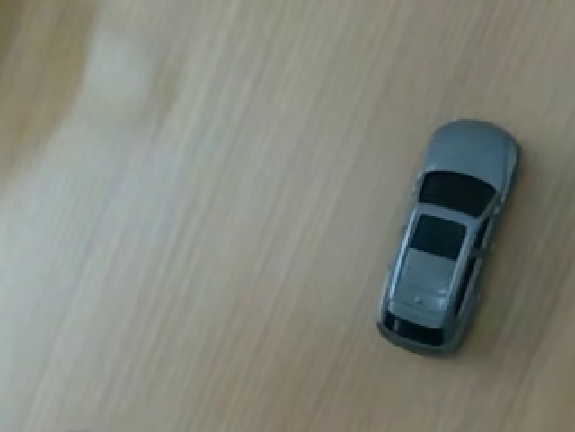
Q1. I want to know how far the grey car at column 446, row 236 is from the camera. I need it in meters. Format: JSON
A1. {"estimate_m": 0.186}

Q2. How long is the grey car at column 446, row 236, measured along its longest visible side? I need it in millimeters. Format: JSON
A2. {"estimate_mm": 66}

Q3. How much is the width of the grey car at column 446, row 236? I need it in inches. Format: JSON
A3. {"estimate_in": 0.9}

